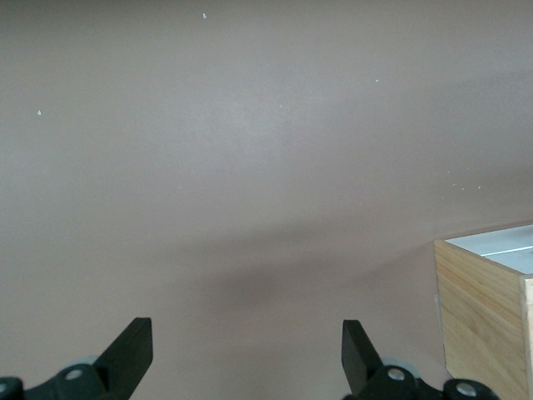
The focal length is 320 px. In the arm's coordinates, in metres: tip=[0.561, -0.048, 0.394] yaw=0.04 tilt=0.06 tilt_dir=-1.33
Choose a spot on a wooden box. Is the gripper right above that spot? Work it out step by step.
Wooden box: at (484, 268)
Where the gripper would land: (260, 206)
Gap right in the picture ≈ 0.320 m
Gap up in the picture ≈ -0.080 m
Picture right, in the arm's axes = (cos(yaw), sin(yaw)) = (cos(0.04), sin(0.04)) = (0.999, 0.040)
Picture up, in the arm's axes = (-sin(yaw), cos(yaw)) = (-0.040, 0.999)
Move = gap right · picture right + gap up · picture up = 0.320 · (0.999, 0.040) + (-0.080) · (-0.040, 0.999) = (0.323, -0.067) m
Goal = tip + move = (0.561, -0.048) + (0.323, -0.067) = (0.884, -0.115) m
Length of the move = √(0.323² + (-0.067)²) = 0.330 m
Lined up (within 0.02 m)? 0.330 ≥ 0.02, so no
